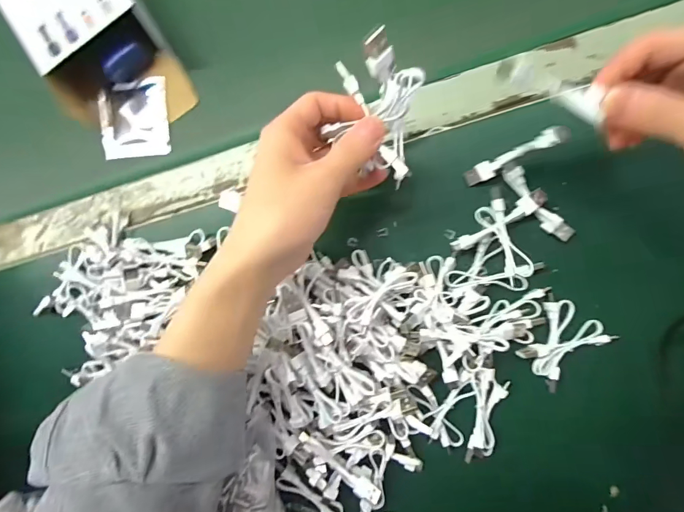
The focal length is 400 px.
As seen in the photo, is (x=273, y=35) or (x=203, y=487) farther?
(x=273, y=35)

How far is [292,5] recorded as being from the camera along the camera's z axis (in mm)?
585

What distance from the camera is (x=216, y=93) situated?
590mm

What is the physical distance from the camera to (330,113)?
0.27 m

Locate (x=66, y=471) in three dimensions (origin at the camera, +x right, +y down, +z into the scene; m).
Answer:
(-0.147, 0.116, 0.221)

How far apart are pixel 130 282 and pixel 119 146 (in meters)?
0.14

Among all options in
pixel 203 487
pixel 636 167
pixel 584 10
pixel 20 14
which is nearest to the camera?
pixel 203 487

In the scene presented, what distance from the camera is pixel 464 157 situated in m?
0.40

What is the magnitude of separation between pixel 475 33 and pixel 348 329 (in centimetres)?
50.9

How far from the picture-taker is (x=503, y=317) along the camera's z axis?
311 mm

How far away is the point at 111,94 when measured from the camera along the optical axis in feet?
1.27

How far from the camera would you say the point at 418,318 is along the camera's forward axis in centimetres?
30.1

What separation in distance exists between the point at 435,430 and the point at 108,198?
36.6cm

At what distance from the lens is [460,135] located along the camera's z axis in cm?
39.6

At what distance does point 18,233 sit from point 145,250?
14.3cm

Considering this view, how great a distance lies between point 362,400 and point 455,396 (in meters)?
0.08

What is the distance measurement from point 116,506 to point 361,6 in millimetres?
656

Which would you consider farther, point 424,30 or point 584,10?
point 424,30

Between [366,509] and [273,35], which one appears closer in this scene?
[366,509]

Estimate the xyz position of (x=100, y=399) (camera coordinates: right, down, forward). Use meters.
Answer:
(-0.137, 0.082, 0.235)

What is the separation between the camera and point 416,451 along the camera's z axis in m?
0.34

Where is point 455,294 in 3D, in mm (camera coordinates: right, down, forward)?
(93, 31, 318)

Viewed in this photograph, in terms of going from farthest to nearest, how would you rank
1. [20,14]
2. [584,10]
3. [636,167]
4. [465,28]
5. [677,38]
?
[465,28]
[584,10]
[20,14]
[636,167]
[677,38]
